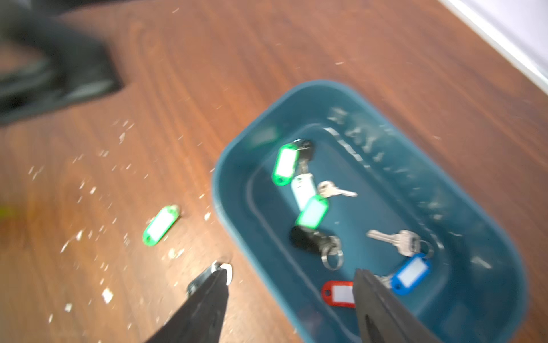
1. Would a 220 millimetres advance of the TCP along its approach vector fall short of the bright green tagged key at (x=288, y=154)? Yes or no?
No
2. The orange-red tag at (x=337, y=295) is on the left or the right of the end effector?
My answer: right.
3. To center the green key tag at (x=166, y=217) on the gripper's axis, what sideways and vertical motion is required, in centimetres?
It's 14.2 centimetres left and 6.3 centimetres down in the gripper's frame.
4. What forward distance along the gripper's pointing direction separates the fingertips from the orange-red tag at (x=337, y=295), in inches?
Roughly 2.5 inches ahead of the tips.
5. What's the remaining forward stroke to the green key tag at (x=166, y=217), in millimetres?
That'd be 123 millimetres.
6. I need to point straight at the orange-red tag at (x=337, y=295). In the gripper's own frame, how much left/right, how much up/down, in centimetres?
Go 5.7 centimetres right and 10.8 centimetres down.
